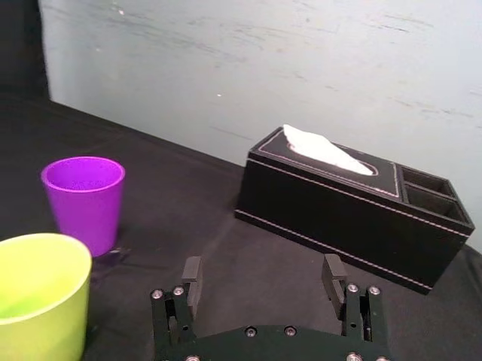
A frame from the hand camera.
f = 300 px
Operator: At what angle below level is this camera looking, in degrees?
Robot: roughly 28°
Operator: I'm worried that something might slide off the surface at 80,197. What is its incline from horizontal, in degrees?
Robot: roughly 84°
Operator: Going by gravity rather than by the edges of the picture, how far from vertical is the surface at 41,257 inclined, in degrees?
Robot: roughly 9°
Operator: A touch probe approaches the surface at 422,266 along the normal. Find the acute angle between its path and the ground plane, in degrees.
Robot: roughly 1°
